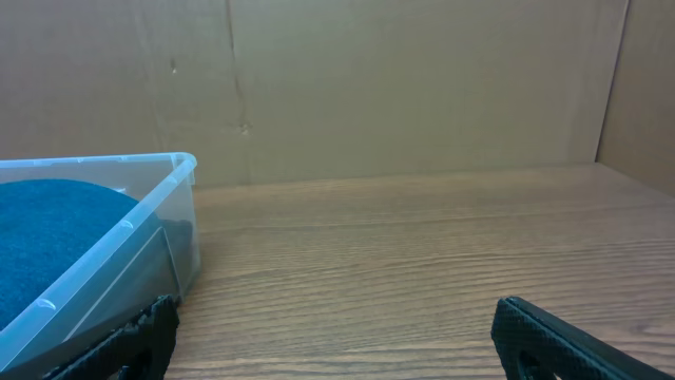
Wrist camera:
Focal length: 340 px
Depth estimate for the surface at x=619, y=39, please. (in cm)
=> It's 58.5 cm away.
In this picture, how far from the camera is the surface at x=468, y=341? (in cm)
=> It's about 30.6 cm away.
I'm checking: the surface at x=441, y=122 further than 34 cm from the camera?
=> yes
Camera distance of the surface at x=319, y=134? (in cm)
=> The camera is 61.5 cm from the surface at x=319, y=134.
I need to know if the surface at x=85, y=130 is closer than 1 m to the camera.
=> yes
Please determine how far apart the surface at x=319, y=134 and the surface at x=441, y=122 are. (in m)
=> About 0.223 m.
